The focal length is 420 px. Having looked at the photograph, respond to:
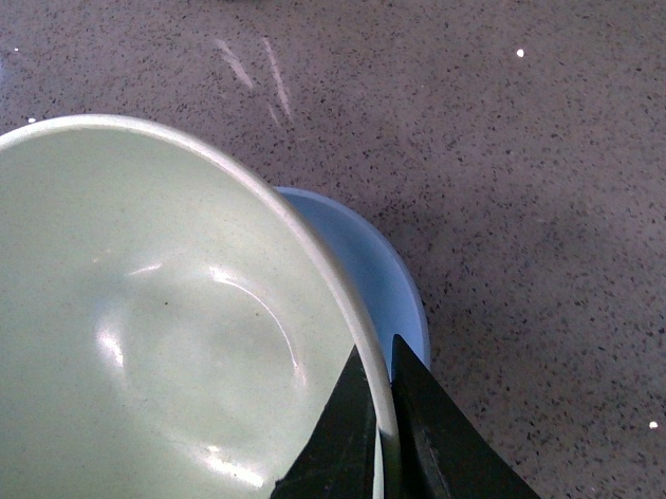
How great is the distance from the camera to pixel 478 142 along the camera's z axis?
0.229 m

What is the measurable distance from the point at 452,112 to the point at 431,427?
205mm

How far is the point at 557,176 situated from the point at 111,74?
287 millimetres

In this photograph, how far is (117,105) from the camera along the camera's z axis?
277mm

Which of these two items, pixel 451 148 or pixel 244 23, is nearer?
pixel 451 148

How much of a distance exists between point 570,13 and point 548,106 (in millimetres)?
62

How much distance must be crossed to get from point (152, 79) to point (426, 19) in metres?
0.180

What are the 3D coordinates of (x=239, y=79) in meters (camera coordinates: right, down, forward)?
(-0.059, -0.108, 0.266)

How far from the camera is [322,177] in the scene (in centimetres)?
23.9

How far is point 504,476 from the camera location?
0.198ft

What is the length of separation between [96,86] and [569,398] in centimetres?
33.5

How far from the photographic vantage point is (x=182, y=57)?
27.8cm

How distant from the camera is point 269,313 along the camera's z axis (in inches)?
5.26

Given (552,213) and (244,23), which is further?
(244,23)

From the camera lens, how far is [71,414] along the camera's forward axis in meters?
0.137

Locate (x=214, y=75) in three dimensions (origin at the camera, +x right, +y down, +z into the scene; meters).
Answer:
(-0.076, -0.112, 0.270)

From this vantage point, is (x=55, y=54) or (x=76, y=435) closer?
(x=76, y=435)

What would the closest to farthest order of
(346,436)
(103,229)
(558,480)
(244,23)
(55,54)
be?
(346,436) < (103,229) < (558,480) < (244,23) < (55,54)

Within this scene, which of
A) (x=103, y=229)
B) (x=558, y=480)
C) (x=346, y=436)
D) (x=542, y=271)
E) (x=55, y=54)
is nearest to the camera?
(x=346, y=436)

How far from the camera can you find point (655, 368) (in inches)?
7.31

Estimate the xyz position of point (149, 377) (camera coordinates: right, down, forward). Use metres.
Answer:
(-0.062, 0.044, 0.142)

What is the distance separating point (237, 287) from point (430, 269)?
114mm

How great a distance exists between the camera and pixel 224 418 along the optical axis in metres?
0.137
